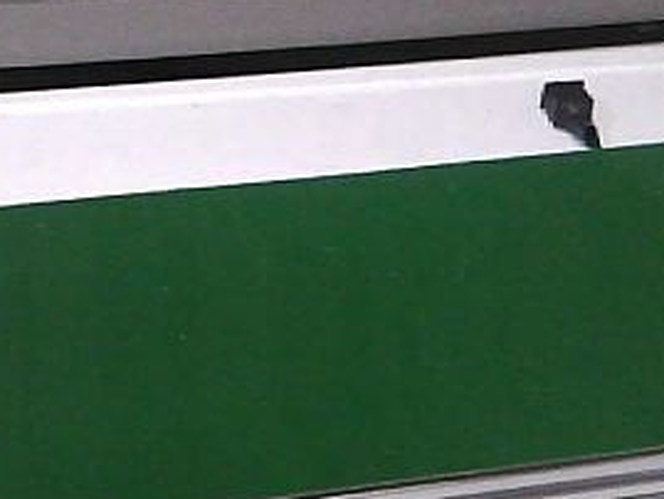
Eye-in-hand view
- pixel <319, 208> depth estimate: 454 millimeters
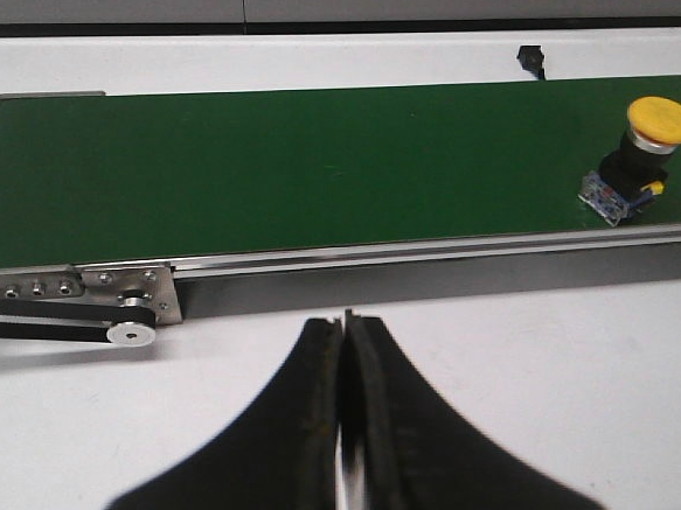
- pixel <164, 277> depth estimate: 343 millimeters
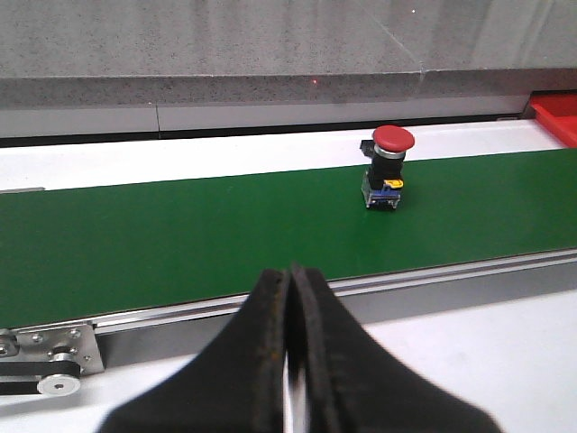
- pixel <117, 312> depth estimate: 324 millimeters
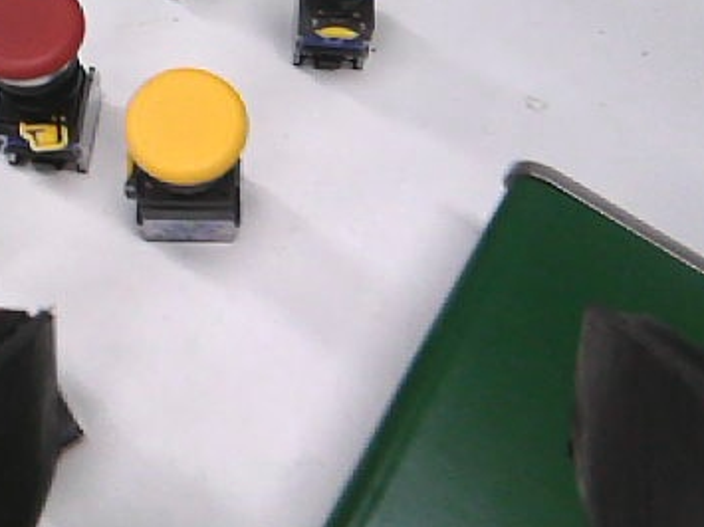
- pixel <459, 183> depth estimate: 379 millimeters
